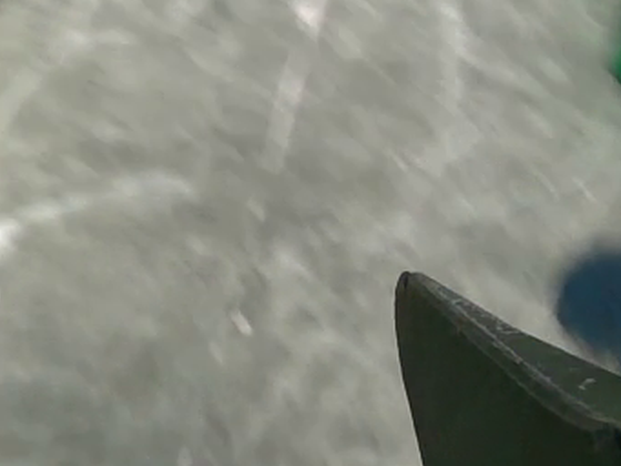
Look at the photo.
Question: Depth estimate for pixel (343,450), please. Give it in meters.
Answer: The depth of pixel (343,450) is 0.370 meters.

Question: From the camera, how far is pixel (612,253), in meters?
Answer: From the lens, pixel (612,253) is about 0.416 meters away.

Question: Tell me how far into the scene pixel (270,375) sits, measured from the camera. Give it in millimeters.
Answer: Pixel (270,375) is at a depth of 352 millimeters.

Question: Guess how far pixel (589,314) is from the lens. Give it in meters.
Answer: Pixel (589,314) has a depth from the camera of 0.406 meters.

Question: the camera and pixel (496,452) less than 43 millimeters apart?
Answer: no

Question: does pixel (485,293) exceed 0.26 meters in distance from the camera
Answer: yes

